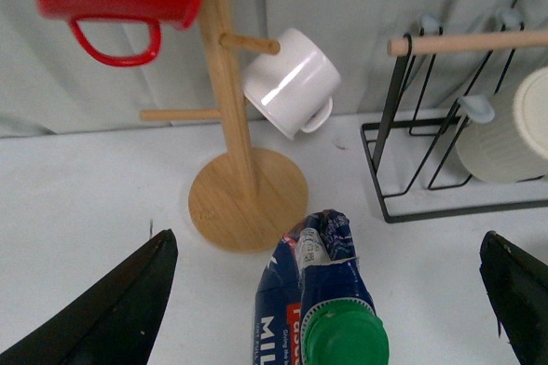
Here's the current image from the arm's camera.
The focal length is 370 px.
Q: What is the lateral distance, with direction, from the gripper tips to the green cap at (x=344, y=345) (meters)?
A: right by 0.010
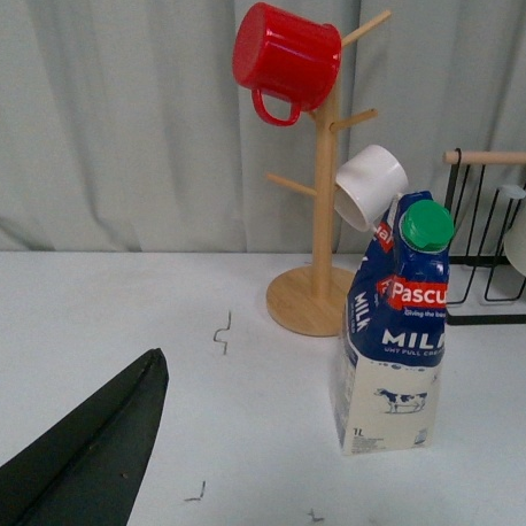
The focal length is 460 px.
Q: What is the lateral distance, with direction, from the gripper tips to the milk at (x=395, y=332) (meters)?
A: right by 0.050
